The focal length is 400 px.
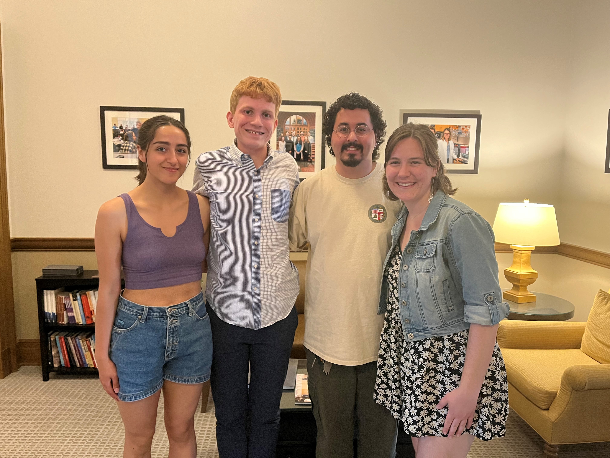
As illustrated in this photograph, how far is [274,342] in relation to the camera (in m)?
1.57

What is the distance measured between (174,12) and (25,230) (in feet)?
7.05

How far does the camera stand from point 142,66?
3227 millimetres

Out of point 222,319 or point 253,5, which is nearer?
point 222,319

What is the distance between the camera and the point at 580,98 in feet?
10.8

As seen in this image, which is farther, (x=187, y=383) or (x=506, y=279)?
(x=506, y=279)

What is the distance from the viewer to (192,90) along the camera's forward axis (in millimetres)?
3271

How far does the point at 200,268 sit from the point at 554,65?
3.48m

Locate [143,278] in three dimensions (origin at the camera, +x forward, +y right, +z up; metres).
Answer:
(1.42, -0.57, -0.17)

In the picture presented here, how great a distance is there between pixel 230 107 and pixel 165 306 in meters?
0.81

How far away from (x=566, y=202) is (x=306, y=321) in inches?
115

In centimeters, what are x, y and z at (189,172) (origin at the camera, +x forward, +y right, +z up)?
(337, -97, 47)

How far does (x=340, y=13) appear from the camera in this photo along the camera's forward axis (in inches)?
128

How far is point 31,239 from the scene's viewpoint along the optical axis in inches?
131

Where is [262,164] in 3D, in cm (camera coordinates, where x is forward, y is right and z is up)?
(165, -17, 26)

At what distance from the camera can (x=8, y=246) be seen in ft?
10.5

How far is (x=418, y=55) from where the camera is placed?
334 centimetres

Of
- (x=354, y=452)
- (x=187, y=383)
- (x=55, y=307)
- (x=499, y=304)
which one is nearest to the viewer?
(x=499, y=304)

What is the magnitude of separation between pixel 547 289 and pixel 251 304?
3163 mm

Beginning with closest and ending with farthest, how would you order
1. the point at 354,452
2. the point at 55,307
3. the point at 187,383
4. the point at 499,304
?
1. the point at 499,304
2. the point at 187,383
3. the point at 354,452
4. the point at 55,307

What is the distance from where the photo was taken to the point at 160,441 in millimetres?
2352

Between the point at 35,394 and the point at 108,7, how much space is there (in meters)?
2.97

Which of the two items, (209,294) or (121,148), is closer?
(209,294)
